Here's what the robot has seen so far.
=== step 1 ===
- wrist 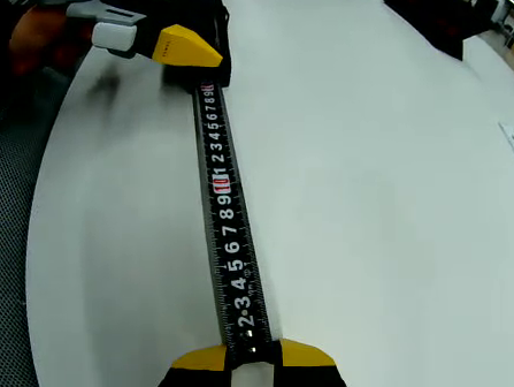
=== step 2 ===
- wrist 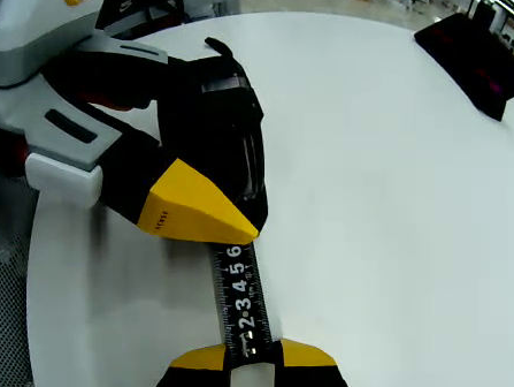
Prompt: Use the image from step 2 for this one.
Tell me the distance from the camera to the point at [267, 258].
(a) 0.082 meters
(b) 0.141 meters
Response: b

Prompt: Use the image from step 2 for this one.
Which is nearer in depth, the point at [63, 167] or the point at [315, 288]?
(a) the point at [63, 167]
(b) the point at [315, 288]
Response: a

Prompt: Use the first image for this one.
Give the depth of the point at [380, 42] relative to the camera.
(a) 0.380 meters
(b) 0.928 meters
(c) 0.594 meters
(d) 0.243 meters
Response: d

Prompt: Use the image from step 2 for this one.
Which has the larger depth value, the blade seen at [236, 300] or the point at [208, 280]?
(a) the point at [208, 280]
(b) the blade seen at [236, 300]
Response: a

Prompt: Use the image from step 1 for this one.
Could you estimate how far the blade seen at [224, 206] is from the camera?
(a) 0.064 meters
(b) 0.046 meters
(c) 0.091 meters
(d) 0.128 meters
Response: d

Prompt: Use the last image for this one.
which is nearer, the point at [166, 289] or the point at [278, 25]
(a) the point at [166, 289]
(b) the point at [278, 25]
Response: a

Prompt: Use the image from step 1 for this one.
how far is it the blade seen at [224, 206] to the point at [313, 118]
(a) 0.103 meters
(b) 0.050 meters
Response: a

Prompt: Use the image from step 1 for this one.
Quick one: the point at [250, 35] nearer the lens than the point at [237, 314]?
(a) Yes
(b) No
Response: b

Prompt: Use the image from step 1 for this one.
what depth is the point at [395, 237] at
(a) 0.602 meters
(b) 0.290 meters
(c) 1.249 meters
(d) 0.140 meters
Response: d

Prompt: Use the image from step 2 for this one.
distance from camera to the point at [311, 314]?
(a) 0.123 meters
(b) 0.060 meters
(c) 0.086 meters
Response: a

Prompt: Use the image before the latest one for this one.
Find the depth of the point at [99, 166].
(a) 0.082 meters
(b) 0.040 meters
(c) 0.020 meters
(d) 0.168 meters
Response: d

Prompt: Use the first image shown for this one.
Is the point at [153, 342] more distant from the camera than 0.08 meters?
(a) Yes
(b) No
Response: a

